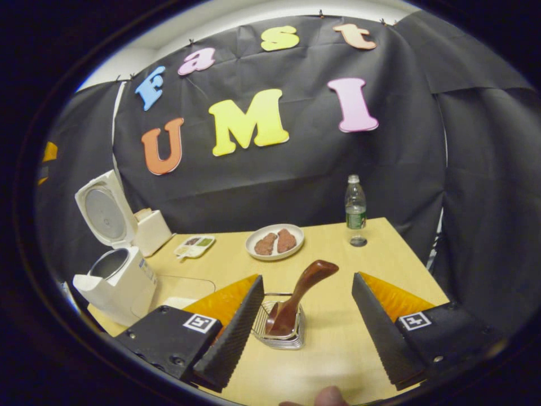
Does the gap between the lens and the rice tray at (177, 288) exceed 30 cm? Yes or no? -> Yes.
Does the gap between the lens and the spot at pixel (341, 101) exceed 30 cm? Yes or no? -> Yes.
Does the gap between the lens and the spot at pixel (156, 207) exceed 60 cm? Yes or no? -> Yes.
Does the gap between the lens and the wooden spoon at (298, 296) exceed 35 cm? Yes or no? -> No.
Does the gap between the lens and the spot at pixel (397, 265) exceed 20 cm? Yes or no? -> Yes.
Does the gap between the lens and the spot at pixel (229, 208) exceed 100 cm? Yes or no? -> No.
